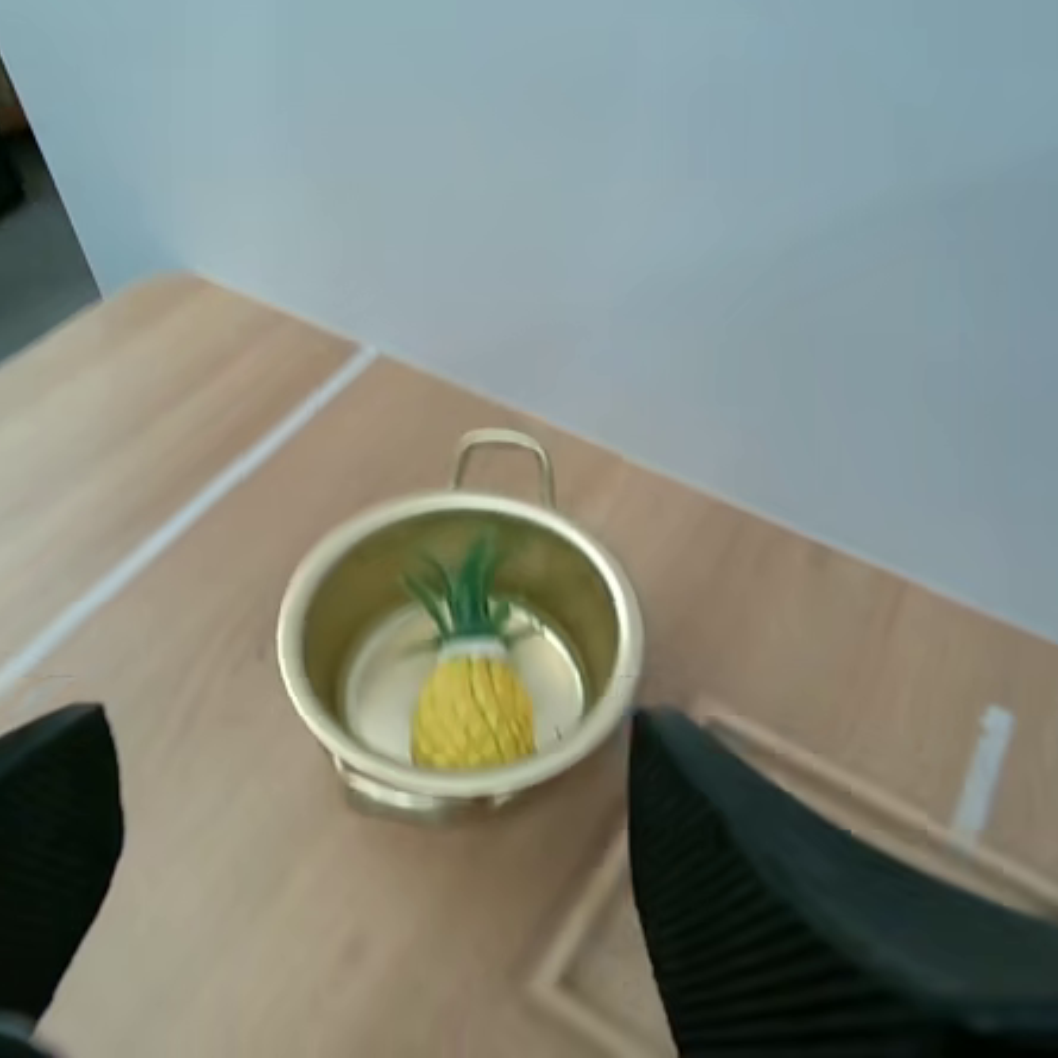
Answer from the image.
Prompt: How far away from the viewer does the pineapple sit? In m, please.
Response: 0.399

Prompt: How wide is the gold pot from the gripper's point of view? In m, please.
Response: 0.160

